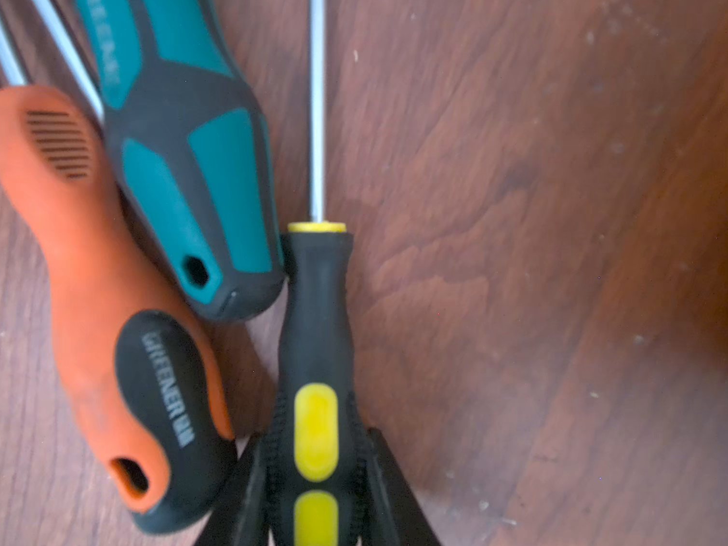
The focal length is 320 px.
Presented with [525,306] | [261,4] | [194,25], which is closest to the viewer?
[194,25]

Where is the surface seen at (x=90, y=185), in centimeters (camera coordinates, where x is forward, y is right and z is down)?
(6.7, -6.5, -1.9)

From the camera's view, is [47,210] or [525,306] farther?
[525,306]

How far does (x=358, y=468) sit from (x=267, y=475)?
24 mm

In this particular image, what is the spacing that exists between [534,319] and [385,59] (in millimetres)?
76

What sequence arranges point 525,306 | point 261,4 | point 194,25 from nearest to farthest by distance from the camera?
point 194,25 → point 261,4 → point 525,306

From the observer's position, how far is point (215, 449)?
7.3 centimetres

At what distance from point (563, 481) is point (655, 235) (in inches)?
2.74

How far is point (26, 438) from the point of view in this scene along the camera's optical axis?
85 mm

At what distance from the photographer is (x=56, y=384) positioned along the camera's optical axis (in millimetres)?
84

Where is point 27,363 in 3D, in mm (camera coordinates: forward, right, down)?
(81, -98, 25)

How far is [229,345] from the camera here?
89mm

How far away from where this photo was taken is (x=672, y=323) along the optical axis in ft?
0.329

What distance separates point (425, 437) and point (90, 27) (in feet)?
0.402

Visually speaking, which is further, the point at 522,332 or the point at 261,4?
the point at 522,332

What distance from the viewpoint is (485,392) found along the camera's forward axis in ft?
0.328

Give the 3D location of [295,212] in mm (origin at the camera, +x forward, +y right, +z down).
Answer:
(86, -19, -15)

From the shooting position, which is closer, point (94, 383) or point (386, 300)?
point (94, 383)

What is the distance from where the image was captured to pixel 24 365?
81 millimetres

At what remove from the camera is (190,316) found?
0.078 meters

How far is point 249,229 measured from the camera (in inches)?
2.36

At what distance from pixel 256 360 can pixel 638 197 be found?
10.9 centimetres

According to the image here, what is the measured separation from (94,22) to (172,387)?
0.230 feet
